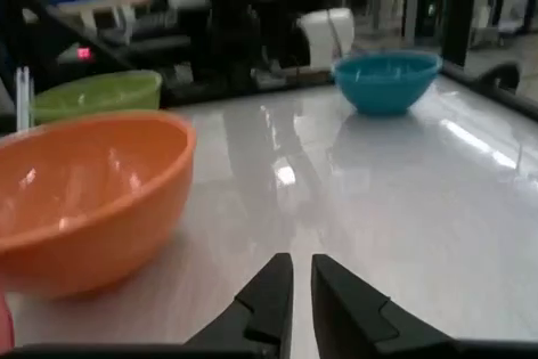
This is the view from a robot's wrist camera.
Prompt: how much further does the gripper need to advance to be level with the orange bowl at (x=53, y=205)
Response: 10 inches.

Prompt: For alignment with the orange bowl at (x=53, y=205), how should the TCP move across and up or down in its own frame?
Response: 9 inches to the left; 3 inches down.

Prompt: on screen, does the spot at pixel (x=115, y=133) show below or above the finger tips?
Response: Above.

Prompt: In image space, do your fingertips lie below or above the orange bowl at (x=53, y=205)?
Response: Below.

